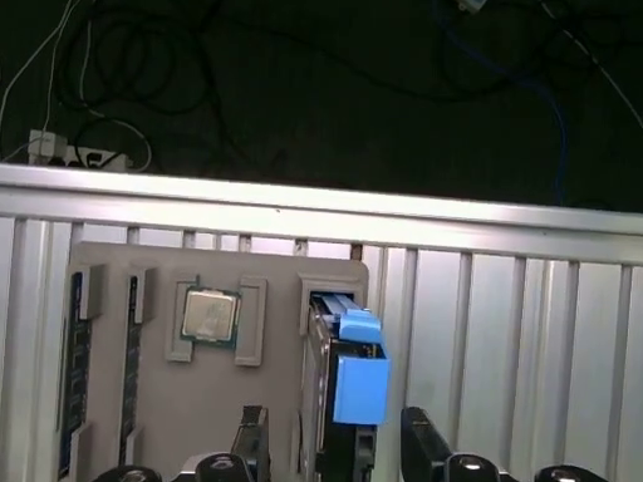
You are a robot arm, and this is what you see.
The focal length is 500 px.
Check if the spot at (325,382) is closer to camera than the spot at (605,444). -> Yes.
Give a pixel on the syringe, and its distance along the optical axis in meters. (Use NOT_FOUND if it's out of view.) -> NOT_FOUND
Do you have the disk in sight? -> Yes.
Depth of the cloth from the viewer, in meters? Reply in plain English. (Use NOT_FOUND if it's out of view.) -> NOT_FOUND
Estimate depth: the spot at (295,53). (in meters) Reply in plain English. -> I'd estimate 1.166m.
